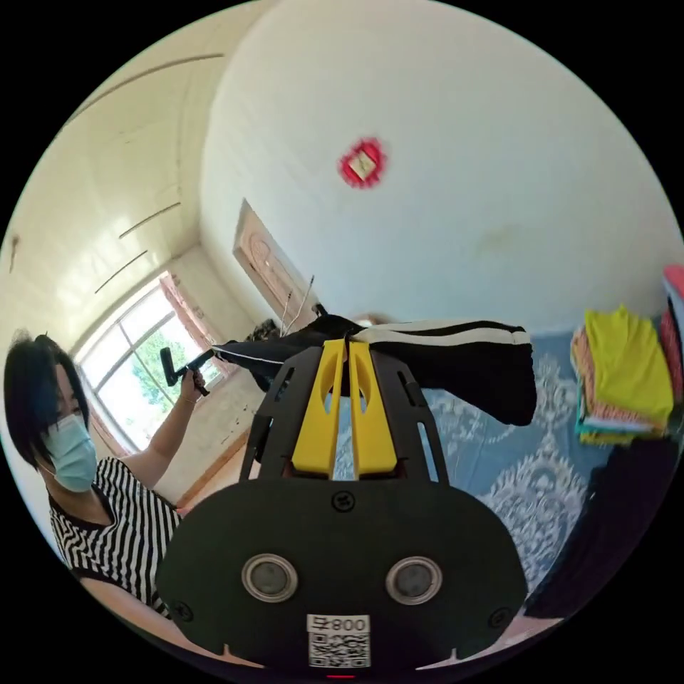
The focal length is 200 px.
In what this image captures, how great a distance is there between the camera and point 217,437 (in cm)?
298.8

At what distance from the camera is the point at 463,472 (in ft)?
1.626

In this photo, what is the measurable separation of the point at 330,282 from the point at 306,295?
51.8cm

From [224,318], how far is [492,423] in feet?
12.386

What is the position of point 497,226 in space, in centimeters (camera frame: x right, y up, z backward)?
(63.8, 49.8, -57.5)

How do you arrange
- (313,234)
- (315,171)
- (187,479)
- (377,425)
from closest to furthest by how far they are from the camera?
(377,425) < (315,171) < (313,234) < (187,479)

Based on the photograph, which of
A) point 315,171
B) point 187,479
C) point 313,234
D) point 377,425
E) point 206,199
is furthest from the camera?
point 187,479

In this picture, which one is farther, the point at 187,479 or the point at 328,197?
the point at 187,479

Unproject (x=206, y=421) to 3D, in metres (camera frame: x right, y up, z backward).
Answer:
(-2.368, -1.273, -2.905)

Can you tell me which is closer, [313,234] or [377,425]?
[377,425]

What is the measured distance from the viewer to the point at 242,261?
2399mm

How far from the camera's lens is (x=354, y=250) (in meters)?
1.177

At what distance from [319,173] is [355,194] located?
0.292 m

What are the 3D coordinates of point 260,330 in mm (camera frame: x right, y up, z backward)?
(-1177, 267, -2766)

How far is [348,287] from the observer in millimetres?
1418

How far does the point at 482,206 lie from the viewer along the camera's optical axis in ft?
1.867

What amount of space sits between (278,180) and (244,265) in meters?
1.549

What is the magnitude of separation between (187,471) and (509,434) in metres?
4.404

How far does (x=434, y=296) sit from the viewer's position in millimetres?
1008

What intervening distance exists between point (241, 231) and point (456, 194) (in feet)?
7.729

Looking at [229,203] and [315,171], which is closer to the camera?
[315,171]

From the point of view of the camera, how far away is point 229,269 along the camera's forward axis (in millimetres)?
2763

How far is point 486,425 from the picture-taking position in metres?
0.569
